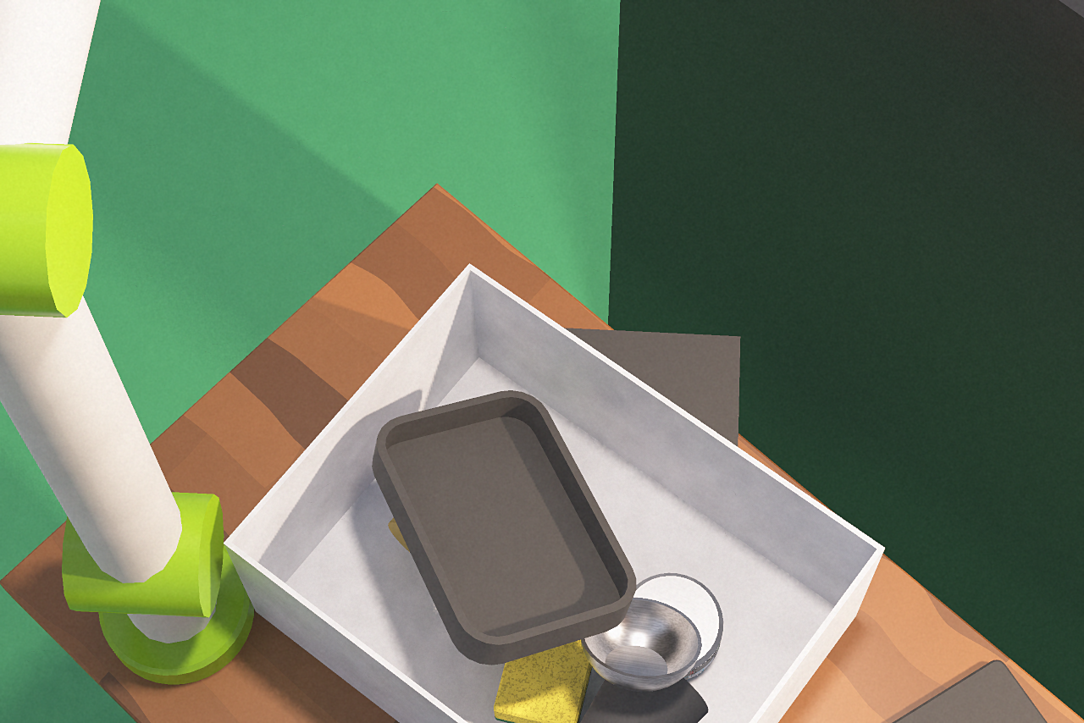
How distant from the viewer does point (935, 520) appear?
2.24 m

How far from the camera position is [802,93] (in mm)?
1782

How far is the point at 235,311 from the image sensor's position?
2778 mm

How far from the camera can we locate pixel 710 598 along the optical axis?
161.9 centimetres

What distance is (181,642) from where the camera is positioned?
1613 mm

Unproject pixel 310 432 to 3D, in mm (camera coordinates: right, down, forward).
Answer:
(-201, 62, 1727)

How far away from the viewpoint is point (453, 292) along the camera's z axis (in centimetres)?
159.8

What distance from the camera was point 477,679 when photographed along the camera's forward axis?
1.63 metres

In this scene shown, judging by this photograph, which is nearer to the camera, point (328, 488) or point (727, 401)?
point (328, 488)

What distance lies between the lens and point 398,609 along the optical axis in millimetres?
1656

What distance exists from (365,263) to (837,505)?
2.809ft

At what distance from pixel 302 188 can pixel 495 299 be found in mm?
1299

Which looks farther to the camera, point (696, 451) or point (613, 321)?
point (613, 321)

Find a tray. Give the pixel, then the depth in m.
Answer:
(502,527), 1.558 m

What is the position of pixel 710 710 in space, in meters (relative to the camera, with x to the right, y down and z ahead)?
(0.137, 0.284, 1.616)

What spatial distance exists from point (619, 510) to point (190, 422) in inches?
15.07

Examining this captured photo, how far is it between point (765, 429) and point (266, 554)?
3.173ft

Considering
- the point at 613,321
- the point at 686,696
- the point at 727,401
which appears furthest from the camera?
the point at 613,321
